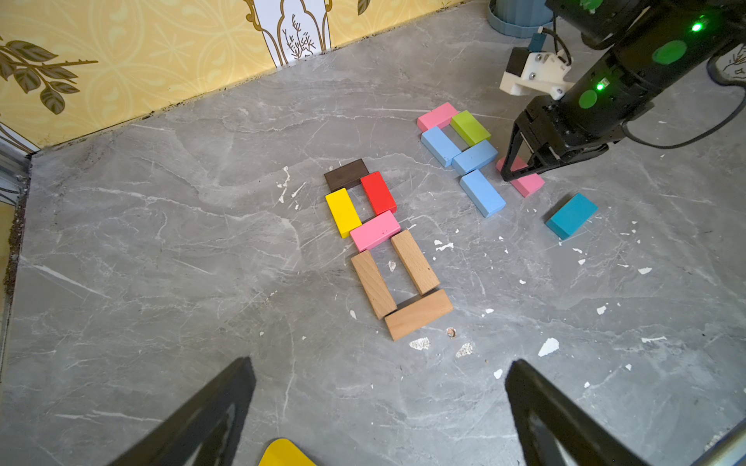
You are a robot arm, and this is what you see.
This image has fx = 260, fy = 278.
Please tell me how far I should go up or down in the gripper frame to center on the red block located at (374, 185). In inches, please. The TCP, moving up or down in the tool frame to center on the red block located at (374, 185), needs to go 1.1 inches down.
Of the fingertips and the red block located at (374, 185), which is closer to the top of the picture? The red block located at (374, 185) is closer to the top edge than the fingertips.
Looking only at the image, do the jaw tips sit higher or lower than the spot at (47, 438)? The jaw tips are higher in the image.
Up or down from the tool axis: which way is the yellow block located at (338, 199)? In the gripper frame, the vertical direction toward the yellow block located at (338, 199) is down.
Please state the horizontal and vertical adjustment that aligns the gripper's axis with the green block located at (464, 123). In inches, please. The in-plane displacement from the gripper axis to the green block located at (464, 123) amounts to 5.4 inches to the right and 1.5 inches up.
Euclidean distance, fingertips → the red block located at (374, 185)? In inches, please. Right now, the red block located at (374, 185) is 11.1 inches from the gripper tips.
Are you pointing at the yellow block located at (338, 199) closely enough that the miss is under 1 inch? No.
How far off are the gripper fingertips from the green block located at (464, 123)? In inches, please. The green block located at (464, 123) lies roughly 15.1 inches from the fingertips.
